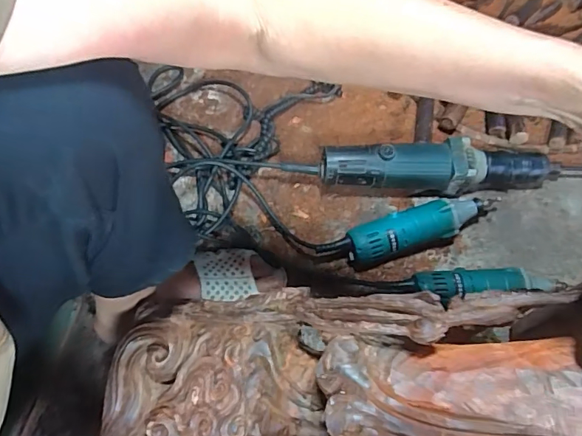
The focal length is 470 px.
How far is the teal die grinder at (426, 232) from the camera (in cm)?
65.5
